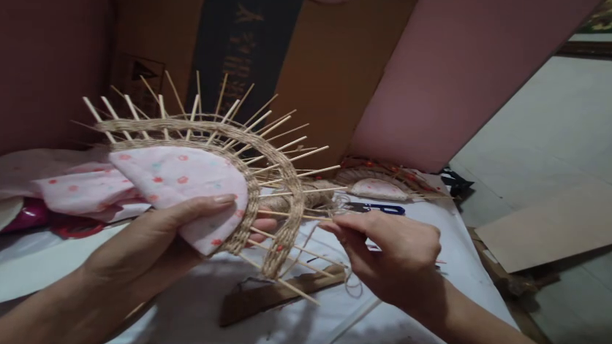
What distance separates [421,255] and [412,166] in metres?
0.49

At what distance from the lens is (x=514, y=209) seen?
1.22 metres

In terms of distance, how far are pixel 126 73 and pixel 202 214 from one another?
380mm

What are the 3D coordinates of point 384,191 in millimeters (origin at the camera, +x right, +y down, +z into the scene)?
(163, 52, 475)

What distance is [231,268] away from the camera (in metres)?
0.30

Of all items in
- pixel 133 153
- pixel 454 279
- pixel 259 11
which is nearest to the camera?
pixel 133 153

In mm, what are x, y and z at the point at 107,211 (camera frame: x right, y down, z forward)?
(-248, 64, 312)

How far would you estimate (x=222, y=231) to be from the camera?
206 mm

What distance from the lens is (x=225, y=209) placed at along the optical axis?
0.684 feet

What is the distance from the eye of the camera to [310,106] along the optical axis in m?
0.39

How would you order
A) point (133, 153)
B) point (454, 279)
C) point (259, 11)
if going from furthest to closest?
point (454, 279) > point (259, 11) > point (133, 153)

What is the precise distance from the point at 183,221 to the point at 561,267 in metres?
1.55

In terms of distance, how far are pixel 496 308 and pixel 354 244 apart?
0.952 feet

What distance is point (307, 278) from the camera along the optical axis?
0.989 ft

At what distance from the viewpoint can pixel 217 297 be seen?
272mm

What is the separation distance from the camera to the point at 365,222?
0.605 feet

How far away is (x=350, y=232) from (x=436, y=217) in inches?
13.58

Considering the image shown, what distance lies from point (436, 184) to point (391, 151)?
154 mm

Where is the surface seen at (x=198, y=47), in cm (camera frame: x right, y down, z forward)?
(-17.0, -26.2, 34.1)

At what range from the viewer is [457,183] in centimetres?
150.2

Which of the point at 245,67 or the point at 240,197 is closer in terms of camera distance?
the point at 240,197

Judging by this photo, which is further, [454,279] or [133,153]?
[454,279]
